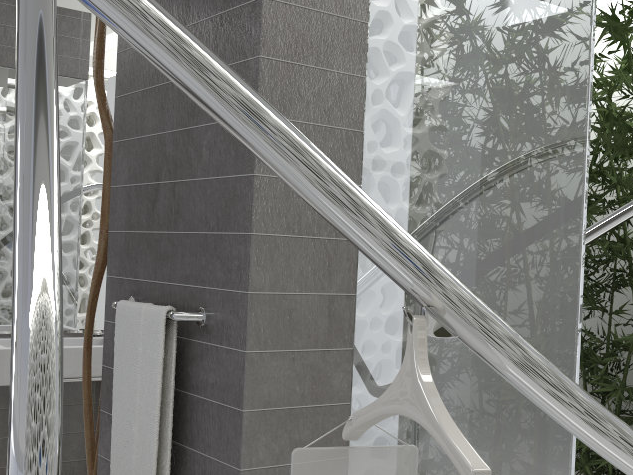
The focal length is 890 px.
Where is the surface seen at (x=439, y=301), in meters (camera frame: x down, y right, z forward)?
(0.08, 0.16, 1.14)

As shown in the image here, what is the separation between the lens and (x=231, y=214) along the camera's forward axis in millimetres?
2068

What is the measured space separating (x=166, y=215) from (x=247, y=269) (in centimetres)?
43

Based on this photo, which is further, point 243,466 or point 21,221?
point 243,466

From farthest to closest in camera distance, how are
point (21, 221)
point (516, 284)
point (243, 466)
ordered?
point (516, 284) → point (243, 466) → point (21, 221)

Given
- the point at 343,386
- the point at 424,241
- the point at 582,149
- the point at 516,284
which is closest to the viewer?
the point at 343,386

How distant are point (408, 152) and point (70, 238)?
2430 millimetres

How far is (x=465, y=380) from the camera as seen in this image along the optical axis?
2409 mm

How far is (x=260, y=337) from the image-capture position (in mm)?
2010

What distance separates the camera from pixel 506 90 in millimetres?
2488

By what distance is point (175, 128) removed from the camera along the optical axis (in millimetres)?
2317

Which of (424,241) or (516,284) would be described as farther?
(516,284)

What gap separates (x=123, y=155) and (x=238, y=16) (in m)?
0.68

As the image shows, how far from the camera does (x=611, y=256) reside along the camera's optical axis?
516 cm

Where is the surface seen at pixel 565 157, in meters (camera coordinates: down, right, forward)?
(-0.24, 0.74, 2.65)

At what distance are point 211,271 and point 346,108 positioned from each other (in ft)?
1.68

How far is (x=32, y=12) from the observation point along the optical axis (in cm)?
87

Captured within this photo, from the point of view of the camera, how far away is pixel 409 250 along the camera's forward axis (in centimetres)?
112

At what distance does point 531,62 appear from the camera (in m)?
2.55

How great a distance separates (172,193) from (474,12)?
37.2 inches

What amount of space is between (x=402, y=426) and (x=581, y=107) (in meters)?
1.12

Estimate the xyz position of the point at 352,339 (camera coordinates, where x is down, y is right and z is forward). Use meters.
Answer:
(0.25, 0.09, 2.17)

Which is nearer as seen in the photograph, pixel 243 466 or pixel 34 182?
pixel 34 182
